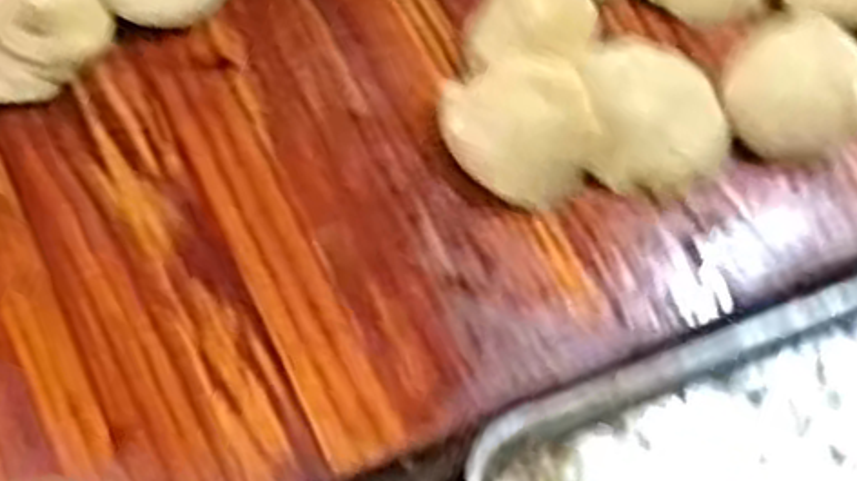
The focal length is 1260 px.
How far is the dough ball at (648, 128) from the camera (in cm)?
68.0
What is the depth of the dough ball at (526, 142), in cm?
68.0
